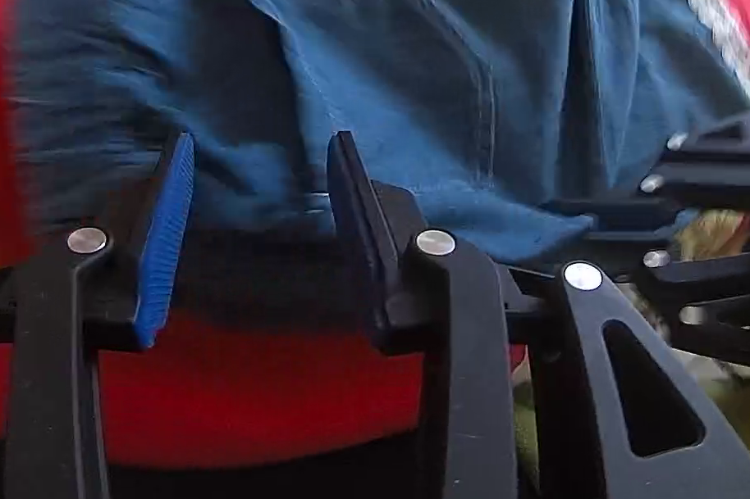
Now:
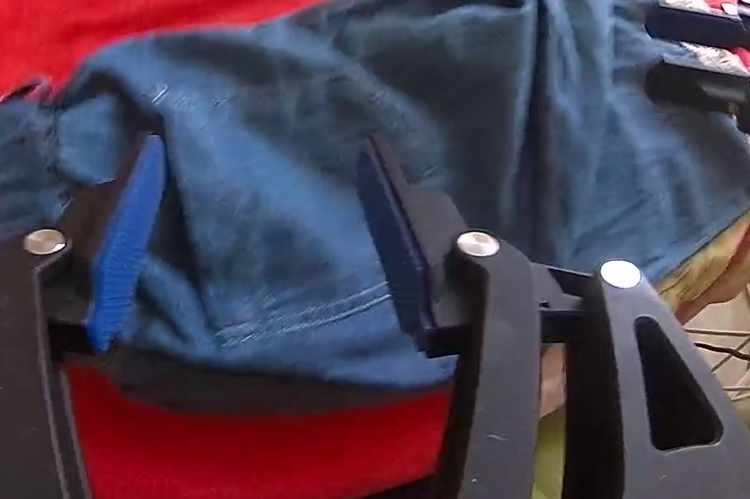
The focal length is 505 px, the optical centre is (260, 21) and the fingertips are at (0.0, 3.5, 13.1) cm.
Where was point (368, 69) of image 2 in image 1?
out of view
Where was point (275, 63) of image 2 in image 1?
out of view
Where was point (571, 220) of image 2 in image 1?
[613, 150]
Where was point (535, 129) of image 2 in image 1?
[578, 59]
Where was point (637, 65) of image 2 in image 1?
[660, 26]
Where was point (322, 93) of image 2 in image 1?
out of view
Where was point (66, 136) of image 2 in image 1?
[127, 5]
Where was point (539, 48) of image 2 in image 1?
out of view
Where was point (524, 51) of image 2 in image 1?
out of view
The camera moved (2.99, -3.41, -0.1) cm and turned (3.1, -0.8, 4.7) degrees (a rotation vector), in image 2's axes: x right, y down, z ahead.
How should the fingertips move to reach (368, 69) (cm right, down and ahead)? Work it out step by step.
In image 1: out of view, so can't triangulate
Estimated depth: about 23.2 cm
Right of the camera = (x - centre x) * depth / focal length = (368 - 260) * 23.2 / 505 = 5.0 cm
Down from the camera = (y - centre y) * depth / focal length = (69 - 21) * 23.2 / 505 = 2.2 cm
Offset = (right, down, depth) - fingertips = (5.0, 2.2, 23.2) - (0.0, 3.5, 13.1) = (5.0, -1.3, 10.1) cm
Would closing now pinch that exact spot? no
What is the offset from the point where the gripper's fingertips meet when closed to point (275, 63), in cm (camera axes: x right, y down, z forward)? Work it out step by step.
In image 1: out of view, so can't triangulate
Estimated depth: about 21.9 cm
Right of the camera = (x - centre x) * depth / focal length = (275 - 260) * 21.9 / 505 = 0.7 cm
Down from the camera = (y - centre y) * depth / focal length = (63 - 21) * 21.9 / 505 = 1.8 cm
Offset = (right, down, depth) - fingertips = (0.7, 1.8, 21.9) - (0.0, 3.5, 13.1) = (0.7, -1.7, 8.8) cm
Would closing now pinch that exact spot? no
